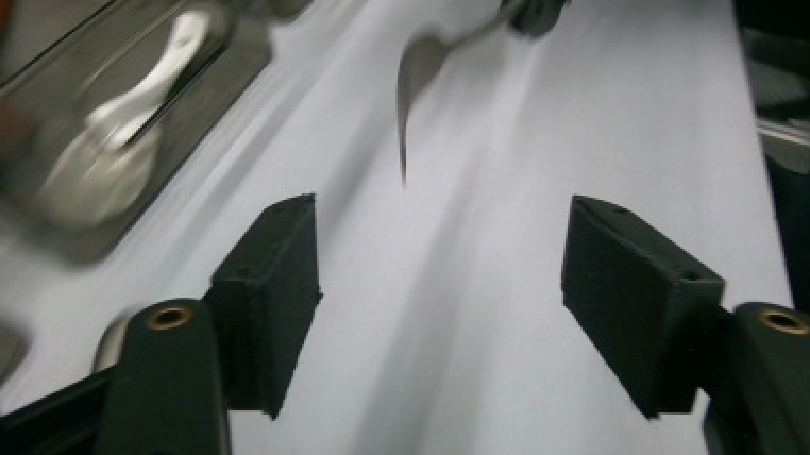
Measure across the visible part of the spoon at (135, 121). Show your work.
True span ≈ 10.1 cm
Opposite edges: (63, 226), (209, 17)
Span in pixels = √((209 - 63)² + (226 - 17)²) = 255 px
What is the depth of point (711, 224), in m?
0.206
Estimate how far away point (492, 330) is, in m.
0.172
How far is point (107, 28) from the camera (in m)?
0.149
